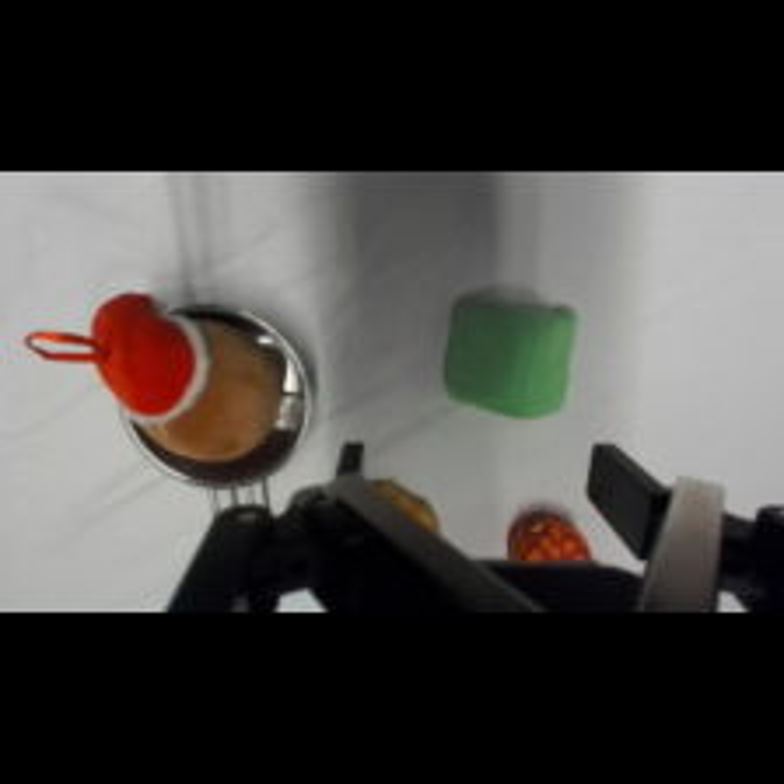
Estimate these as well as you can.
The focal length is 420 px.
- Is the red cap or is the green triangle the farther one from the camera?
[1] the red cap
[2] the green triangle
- [2]
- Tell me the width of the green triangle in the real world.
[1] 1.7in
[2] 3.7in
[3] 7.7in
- [2]
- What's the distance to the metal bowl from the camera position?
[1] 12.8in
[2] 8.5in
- [1]
